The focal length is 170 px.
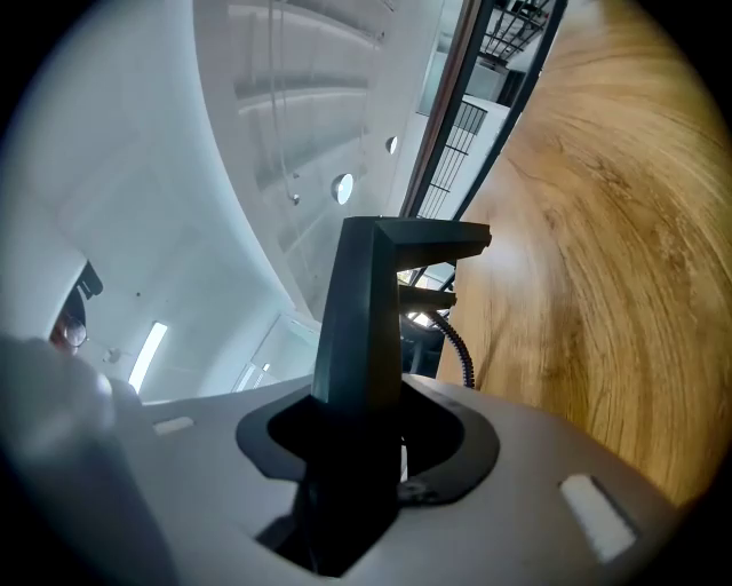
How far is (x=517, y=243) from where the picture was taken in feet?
0.72

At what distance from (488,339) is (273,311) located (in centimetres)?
310.3

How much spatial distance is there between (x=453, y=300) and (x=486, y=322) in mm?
113

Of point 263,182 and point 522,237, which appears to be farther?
point 263,182

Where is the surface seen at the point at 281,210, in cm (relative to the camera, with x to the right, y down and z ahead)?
(-158.9, -148.8, 278.8)

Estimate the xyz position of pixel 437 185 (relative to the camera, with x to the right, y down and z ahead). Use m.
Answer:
(2.282, -3.533, 5.038)

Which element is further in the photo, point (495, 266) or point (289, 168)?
point (289, 168)

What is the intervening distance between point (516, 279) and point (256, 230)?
1.81 metres

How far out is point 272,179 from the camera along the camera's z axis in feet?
7.43

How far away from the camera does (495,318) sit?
0.716ft

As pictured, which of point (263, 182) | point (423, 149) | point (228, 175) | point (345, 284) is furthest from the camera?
point (263, 182)

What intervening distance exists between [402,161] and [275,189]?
4193 millimetres

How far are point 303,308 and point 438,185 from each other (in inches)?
219.44

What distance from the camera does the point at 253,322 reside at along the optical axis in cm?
259.1

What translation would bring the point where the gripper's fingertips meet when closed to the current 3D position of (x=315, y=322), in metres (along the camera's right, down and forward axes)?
(-0.893, 0.457, 2.677)

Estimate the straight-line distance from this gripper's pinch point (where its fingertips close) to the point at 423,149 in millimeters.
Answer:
680

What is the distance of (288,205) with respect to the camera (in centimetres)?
291.9

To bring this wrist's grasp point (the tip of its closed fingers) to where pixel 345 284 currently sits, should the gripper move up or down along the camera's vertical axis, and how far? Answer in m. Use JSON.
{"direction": "up", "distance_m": 0.057}

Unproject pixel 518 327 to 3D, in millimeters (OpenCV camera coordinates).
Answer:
(180, 44, 168)

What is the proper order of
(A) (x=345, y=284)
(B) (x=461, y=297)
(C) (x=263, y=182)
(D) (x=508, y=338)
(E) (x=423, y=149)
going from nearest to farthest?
(A) (x=345, y=284) → (D) (x=508, y=338) → (B) (x=461, y=297) → (E) (x=423, y=149) → (C) (x=263, y=182)

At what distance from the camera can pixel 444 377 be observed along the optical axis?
288 millimetres

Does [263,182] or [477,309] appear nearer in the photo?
[477,309]

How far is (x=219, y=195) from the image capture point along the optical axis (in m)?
1.14

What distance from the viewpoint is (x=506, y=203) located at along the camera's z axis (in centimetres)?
27.8

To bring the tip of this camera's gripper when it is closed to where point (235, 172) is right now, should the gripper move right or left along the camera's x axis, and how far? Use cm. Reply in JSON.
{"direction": "left", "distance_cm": 94.7}

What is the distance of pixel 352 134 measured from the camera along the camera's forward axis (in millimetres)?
3736

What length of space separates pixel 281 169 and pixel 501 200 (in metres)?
3.25
